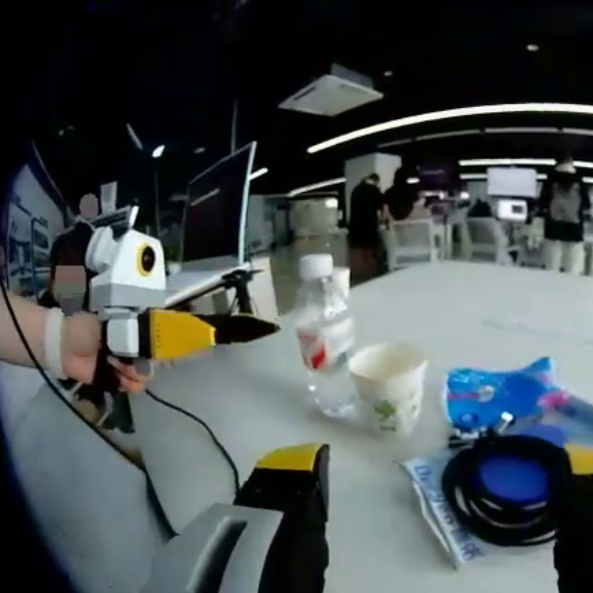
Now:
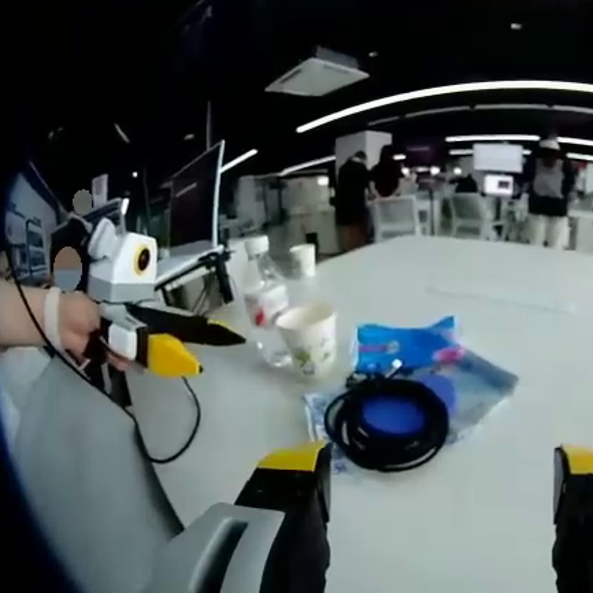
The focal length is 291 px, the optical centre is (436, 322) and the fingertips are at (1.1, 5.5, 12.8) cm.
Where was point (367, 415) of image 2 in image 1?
[487, 482]
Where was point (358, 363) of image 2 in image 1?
[450, 415]
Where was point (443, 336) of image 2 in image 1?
[538, 379]
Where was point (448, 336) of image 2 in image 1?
[545, 379]
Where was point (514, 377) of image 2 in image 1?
out of view
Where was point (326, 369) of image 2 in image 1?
[413, 423]
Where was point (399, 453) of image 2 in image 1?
[533, 525]
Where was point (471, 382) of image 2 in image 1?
[580, 430]
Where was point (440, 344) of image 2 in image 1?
[538, 389]
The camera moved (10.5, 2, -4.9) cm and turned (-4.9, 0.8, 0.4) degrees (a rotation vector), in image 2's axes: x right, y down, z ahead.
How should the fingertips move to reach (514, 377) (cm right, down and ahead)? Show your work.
Same point in image 1: out of view, so can't triangulate
Depth by eye ~ 28.9 cm
Right of the camera ~ 8.0 cm
Down from the camera ~ 5.7 cm
Offset = (right, down, depth) - fingertips = (8.0, 5.7, 28.9) - (1.1, 5.5, 12.8) = (6.9, 0.2, 16.1) cm
Between the fingers? no
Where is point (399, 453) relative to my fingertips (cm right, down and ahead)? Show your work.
Same point in image 1: (533, 525)
Lens distortion: too large to triangulate
Depth by eye ~ 22.3 cm
Right of the camera ~ -3.1 cm
Down from the camera ~ 11.0 cm
Offset = (right, down, depth) - fingertips = (-3.1, 11.0, 22.3) - (1.1, 5.5, 12.8) = (-4.2, 5.5, 9.5) cm
Between the fingers? no
